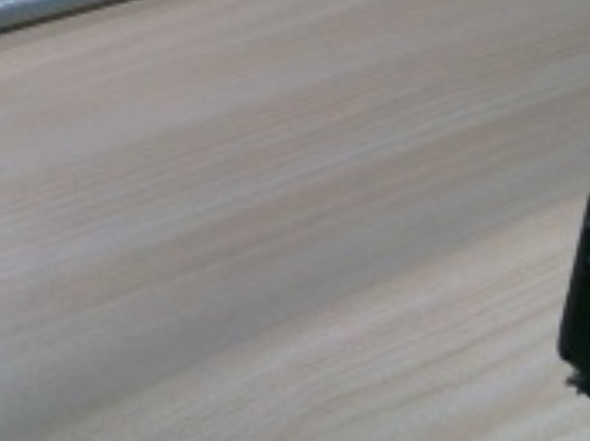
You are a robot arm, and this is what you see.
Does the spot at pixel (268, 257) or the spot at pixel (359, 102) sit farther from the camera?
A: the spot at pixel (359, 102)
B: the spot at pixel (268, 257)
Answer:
A
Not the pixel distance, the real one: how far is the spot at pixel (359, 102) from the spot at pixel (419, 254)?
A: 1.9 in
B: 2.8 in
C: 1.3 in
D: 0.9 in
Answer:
A
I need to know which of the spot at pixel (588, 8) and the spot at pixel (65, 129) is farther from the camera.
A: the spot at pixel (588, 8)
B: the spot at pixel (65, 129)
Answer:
A
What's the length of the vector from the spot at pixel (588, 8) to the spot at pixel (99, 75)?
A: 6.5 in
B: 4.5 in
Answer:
A
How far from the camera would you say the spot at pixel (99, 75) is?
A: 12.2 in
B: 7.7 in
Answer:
B
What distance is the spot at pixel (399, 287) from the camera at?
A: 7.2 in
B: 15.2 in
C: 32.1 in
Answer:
A
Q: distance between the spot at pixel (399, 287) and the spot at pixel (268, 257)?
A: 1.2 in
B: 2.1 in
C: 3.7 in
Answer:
A
